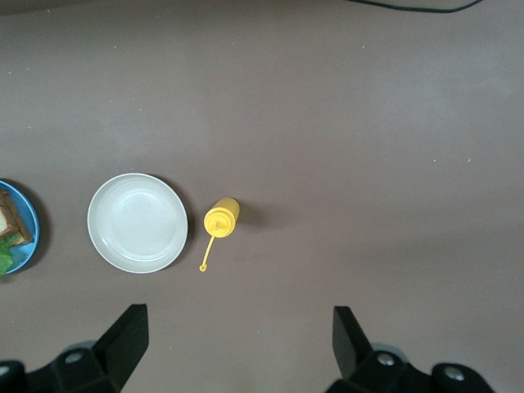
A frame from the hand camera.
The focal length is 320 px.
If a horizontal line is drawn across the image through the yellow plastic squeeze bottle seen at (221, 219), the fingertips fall below it.
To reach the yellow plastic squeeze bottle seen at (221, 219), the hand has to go left.
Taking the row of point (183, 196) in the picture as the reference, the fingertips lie below it.
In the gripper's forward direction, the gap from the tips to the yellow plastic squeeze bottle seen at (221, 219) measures 312 mm.
